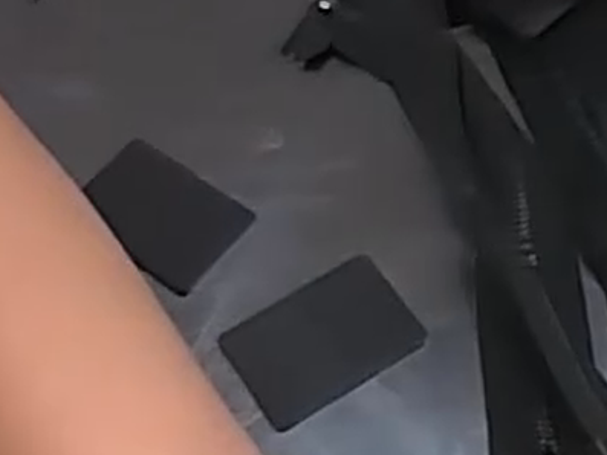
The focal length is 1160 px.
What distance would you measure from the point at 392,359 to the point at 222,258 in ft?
0.198

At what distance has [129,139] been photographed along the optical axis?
37.8cm

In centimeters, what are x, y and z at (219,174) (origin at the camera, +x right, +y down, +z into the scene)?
(-2.7, -1.7, 36.9)

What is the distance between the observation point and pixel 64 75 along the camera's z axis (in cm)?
39.2

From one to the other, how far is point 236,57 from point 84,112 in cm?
5.5

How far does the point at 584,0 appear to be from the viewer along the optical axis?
38.8 cm

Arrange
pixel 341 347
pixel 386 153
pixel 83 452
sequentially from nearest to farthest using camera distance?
pixel 83 452
pixel 341 347
pixel 386 153

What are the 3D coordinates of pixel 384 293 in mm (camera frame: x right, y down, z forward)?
(24, 20, 344)

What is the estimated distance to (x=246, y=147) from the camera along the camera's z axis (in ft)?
1.234

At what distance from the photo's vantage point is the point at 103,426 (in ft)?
0.867

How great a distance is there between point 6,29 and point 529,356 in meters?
0.218

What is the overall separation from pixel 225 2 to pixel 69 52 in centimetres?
5.8

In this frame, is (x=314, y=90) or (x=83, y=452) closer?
(x=83, y=452)

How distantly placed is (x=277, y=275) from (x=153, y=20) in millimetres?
116

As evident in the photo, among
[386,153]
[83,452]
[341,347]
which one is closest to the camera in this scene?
[83,452]

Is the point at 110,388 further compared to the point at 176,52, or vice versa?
the point at 176,52

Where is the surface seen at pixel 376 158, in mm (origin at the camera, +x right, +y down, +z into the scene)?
(23, -22, 370)

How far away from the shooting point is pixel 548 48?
37.9 cm

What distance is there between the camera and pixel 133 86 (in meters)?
0.389

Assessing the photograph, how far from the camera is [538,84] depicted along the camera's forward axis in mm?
365

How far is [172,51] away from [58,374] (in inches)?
6.32

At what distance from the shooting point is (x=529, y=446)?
1.003ft

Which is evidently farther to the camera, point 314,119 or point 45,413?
point 314,119
